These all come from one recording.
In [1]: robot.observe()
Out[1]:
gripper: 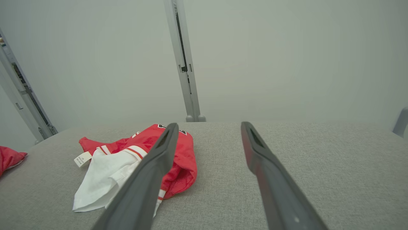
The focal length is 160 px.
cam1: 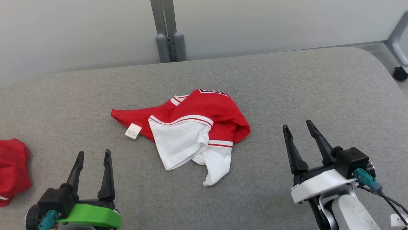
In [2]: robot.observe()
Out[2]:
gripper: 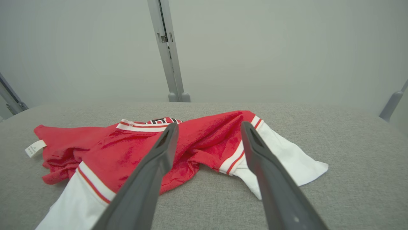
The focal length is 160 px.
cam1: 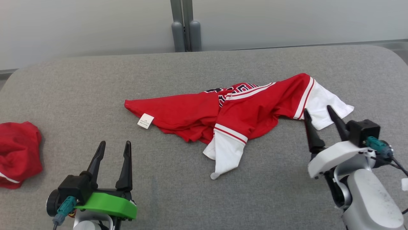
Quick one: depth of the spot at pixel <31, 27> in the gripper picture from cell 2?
It's about 681 mm away.
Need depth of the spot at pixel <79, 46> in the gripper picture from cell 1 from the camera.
Around 796 mm.
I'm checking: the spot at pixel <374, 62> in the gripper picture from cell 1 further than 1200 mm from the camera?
no
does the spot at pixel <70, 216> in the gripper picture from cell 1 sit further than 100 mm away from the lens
yes
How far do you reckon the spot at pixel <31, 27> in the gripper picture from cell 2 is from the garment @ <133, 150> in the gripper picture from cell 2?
Just about 965 mm.
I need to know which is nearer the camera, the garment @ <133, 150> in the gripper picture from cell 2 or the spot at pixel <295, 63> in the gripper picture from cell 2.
The garment @ <133, 150> in the gripper picture from cell 2 is in front.
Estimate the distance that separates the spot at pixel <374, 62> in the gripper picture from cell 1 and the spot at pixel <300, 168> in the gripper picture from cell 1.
The distance is about 674 mm.
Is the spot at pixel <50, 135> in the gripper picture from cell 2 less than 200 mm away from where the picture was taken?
no
